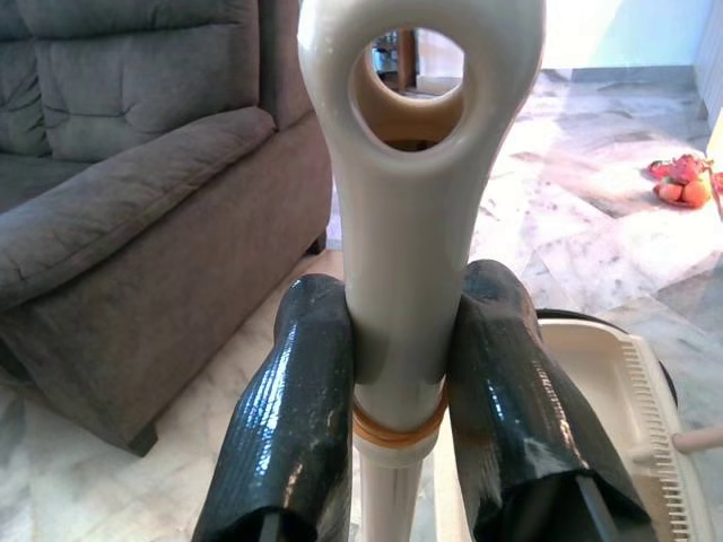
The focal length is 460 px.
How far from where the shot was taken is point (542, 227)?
144.4 centimetres

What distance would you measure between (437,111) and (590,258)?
54.22 inches

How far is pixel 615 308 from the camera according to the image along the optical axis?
112.4cm

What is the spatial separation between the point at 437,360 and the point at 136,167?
2.986 ft

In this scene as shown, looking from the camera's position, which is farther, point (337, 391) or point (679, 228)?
point (679, 228)

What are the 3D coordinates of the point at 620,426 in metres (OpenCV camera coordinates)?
(0.272, 0.166, 0.484)

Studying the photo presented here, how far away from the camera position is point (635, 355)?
497 millimetres

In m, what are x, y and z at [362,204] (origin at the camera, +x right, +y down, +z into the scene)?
(0.000, -0.009, 0.066)

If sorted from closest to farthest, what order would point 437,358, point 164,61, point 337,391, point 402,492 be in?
point 337,391
point 437,358
point 402,492
point 164,61

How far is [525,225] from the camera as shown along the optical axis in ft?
4.817

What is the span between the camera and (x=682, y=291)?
1139mm

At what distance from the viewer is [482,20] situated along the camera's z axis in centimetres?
5.7

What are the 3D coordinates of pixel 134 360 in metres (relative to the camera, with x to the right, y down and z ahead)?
(-0.416, 0.168, 0.842)

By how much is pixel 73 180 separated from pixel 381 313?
3.166 feet

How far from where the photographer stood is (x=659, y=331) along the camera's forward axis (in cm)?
104.9

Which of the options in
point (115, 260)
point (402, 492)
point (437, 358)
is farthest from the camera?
point (115, 260)

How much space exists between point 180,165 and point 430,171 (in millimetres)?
909

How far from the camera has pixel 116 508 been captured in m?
0.878

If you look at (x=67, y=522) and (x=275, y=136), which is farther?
(x=275, y=136)

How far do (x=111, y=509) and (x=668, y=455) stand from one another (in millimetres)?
932

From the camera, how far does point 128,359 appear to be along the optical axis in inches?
32.77

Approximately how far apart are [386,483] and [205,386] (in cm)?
106.6

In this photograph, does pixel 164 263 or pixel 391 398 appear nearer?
pixel 391 398
